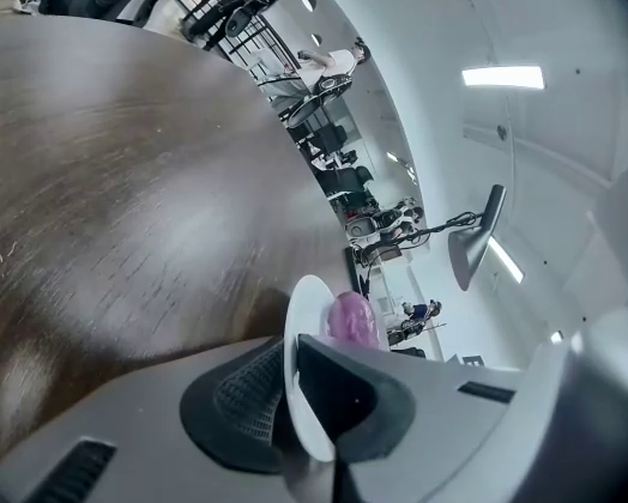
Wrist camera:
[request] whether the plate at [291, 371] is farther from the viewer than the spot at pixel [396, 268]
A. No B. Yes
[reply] A
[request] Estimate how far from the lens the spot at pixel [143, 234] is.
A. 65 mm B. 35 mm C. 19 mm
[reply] A
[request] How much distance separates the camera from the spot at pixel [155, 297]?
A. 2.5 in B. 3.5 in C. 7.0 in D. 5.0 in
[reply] A
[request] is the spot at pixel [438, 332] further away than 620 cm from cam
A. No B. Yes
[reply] A
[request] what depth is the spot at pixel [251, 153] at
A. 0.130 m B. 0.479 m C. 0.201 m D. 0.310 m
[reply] C
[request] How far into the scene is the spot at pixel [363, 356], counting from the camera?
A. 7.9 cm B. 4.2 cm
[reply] A
